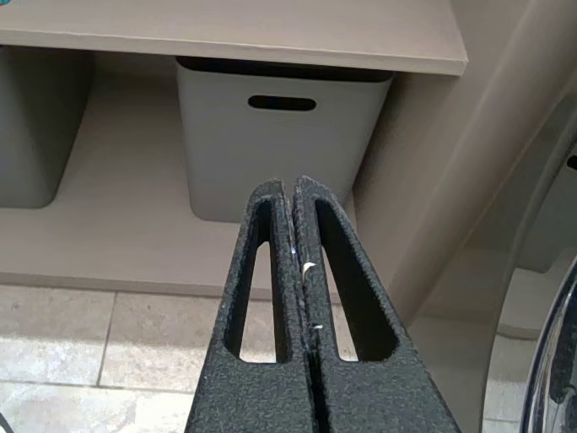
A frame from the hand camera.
depth from camera for the spot at pixel (225, 202)
Round it. Tell me briefly.
Answer: The spot at pixel (225, 202) sits 33 inches from the camera.
Tell me how far into the scene the spot at pixel (110, 375) sits, measured from the camera. Round it. Answer in a sentence.
Answer: From the look of it, the spot at pixel (110, 375) is 29 inches from the camera.
Estimate how far from the lens the spot at pixel (251, 20) is. Round it. Answer in a sentence.
Answer: The distance from the camera to the spot at pixel (251, 20) is 21 inches.
Depth reading at the spot at pixel (512, 240)? Round it. Answer in a sentence.
Answer: The spot at pixel (512, 240) appears at a camera distance of 18 inches.
Which is nearer to the camera, would you say: the spot at pixel (88, 106) or the spot at pixel (310, 106)? Answer in a sentence.
Answer: Out of the spot at pixel (88, 106) and the spot at pixel (310, 106), closest to the camera is the spot at pixel (310, 106).
Depth of the spot at pixel (449, 254) from the viewer? Round it. Answer in a sentence.
Answer: The z-distance from the camera to the spot at pixel (449, 254) is 26 inches.
How far is the spot at pixel (225, 202) from the spot at pixel (310, 106)? Round it. Answer in a sentence.
Answer: Measured in 3D, the distance from the spot at pixel (225, 202) to the spot at pixel (310, 106) is 9 inches.
